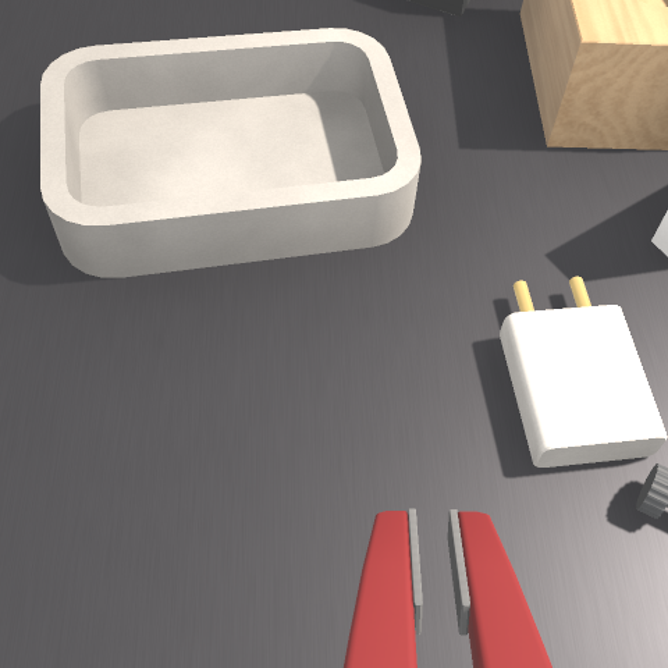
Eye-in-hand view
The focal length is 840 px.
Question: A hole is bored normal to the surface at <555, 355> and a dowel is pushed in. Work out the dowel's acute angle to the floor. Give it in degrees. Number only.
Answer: 90

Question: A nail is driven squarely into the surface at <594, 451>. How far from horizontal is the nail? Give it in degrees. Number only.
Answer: 0

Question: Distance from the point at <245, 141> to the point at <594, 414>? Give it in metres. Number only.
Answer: 0.158

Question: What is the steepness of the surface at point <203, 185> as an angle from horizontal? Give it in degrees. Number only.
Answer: 0

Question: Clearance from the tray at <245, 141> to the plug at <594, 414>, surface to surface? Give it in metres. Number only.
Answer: 0.043

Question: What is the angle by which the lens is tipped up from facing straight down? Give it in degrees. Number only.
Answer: 33

